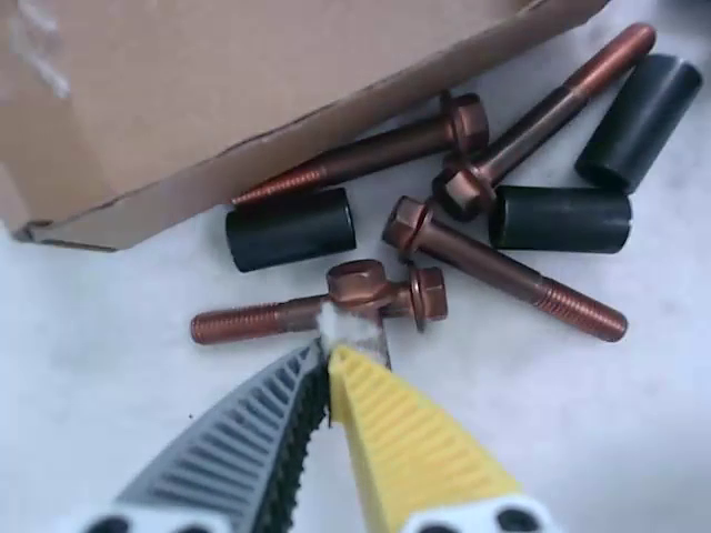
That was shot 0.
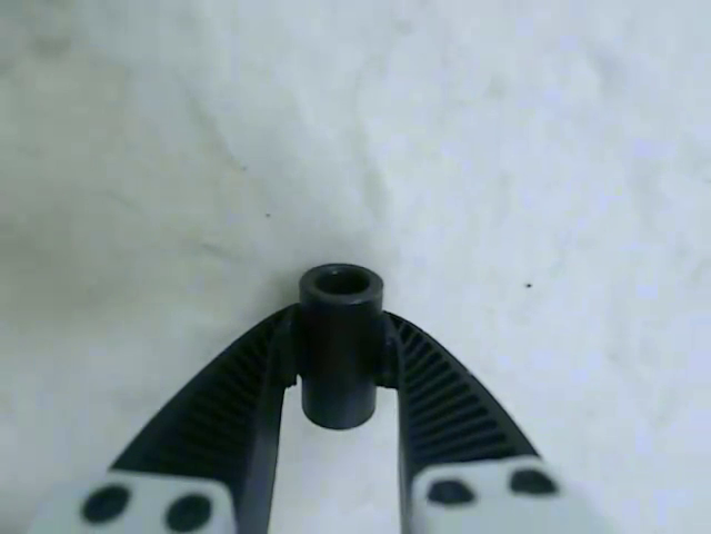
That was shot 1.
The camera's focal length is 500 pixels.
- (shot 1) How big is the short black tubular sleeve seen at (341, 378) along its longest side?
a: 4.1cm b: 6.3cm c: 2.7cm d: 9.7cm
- a
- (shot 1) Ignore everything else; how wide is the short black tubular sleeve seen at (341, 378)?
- 2.2cm
